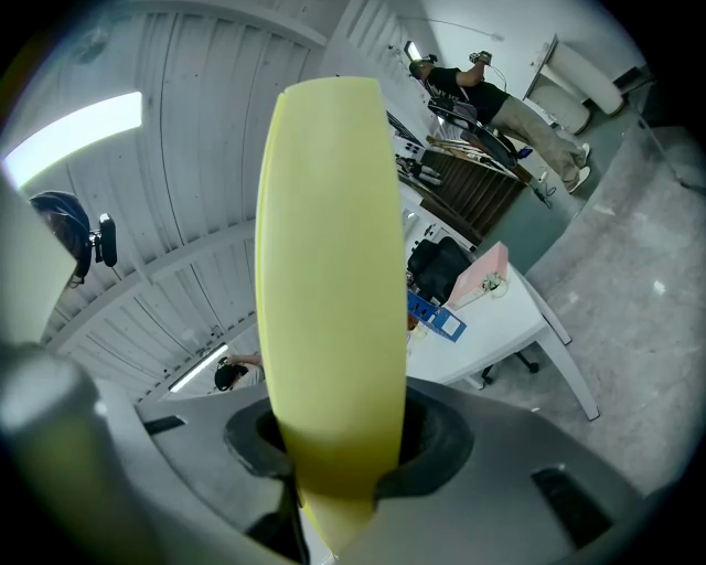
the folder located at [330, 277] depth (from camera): 0.054 m
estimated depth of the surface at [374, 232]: 0.056 m
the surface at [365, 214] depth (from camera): 0.056 m
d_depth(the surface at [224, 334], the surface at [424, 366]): 1.818 m
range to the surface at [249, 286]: 2.420 m
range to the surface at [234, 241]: 1.514 m
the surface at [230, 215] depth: 1.450 m
